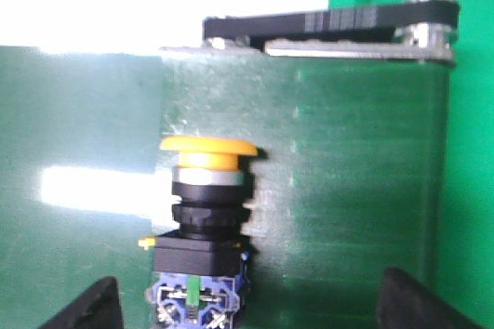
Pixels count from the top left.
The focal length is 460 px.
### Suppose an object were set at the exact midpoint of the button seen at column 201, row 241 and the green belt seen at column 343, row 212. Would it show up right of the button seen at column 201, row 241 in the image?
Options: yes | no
yes

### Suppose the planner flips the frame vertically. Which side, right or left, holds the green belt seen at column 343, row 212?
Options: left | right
right

